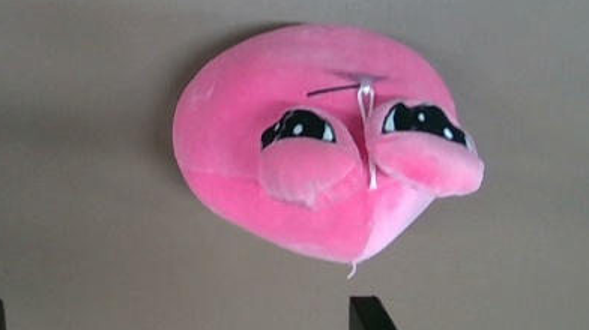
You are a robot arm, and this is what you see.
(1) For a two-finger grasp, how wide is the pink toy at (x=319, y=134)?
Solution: The pink toy at (x=319, y=134): about 16.8 centimetres.
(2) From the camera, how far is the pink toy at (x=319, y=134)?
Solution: The depth is 28.3 centimetres.
